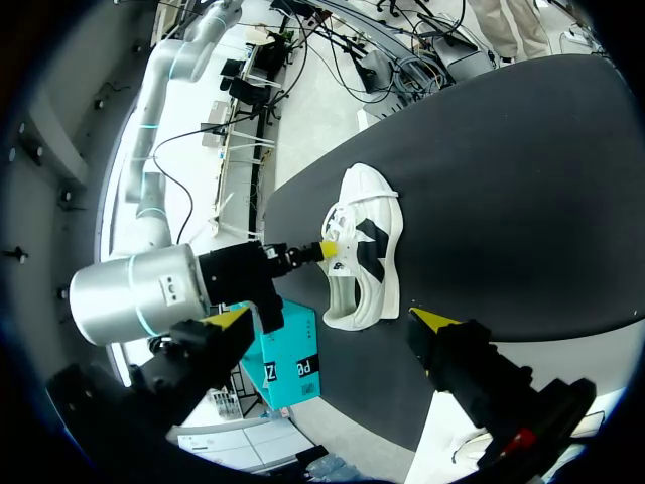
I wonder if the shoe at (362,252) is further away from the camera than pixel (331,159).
no
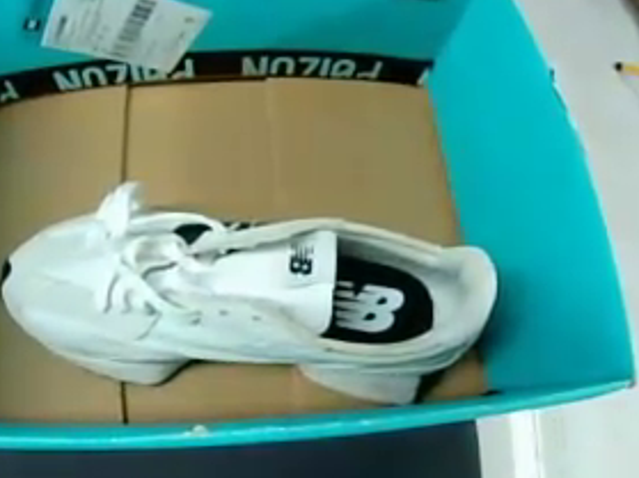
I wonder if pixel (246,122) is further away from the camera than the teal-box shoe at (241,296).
yes
